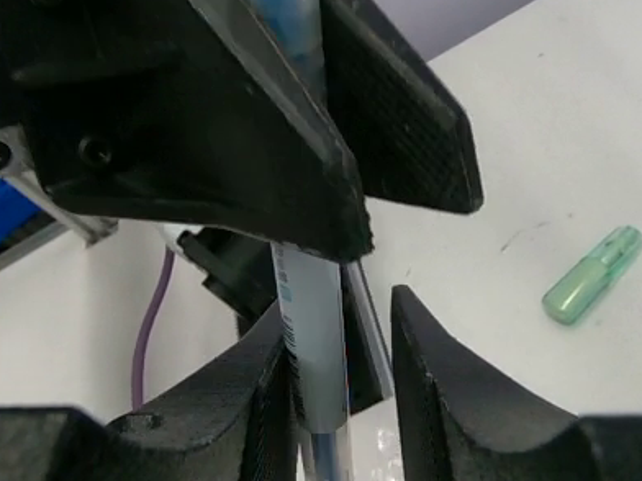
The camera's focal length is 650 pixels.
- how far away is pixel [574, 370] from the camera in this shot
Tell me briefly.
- Somewhere near 16.3 in.
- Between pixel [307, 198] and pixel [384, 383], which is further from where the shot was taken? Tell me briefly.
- pixel [384, 383]
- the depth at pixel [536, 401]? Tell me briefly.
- Depth: 3.3 in.
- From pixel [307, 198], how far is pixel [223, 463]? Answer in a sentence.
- They're about 1.6 in apart.
